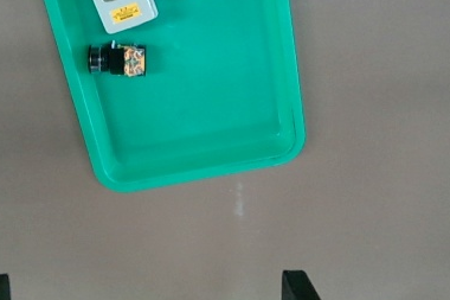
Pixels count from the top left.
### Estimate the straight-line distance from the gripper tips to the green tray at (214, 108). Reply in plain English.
Around 41.2 centimetres, I'd say.

